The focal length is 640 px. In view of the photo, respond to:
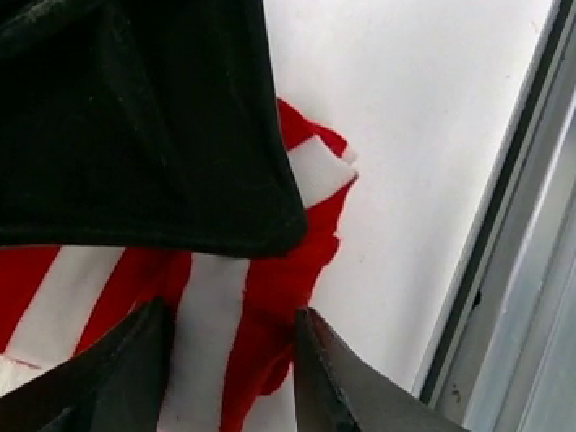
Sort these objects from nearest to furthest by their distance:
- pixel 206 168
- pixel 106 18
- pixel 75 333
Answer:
pixel 106 18 → pixel 206 168 → pixel 75 333

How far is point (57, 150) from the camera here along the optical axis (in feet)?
0.34

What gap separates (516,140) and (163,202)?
0.13 m

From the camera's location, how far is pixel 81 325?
160 mm

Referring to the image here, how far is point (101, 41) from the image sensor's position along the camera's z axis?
0.10 meters

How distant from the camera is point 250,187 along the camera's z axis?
5.23 inches

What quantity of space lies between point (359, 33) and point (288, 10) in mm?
22

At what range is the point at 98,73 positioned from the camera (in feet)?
0.33

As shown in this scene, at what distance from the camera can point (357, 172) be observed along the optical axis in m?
0.18

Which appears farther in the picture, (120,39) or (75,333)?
(75,333)

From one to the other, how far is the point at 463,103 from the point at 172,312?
0.11 metres

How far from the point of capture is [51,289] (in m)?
0.16

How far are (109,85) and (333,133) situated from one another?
0.09 meters

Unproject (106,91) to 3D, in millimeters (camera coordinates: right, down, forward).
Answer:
(-30, -20, 103)

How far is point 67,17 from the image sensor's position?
0.08 m

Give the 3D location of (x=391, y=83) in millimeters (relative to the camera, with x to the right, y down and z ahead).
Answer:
(30, -39, 191)

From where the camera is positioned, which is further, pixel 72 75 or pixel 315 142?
pixel 315 142

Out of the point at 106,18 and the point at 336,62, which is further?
the point at 336,62

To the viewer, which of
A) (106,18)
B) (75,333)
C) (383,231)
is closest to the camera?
(106,18)

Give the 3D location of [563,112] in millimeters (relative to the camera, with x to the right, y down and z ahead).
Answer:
(86, -32, 205)

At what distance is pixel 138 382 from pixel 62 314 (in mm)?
57

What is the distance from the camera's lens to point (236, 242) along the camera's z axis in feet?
0.45

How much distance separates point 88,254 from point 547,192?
0.14 meters
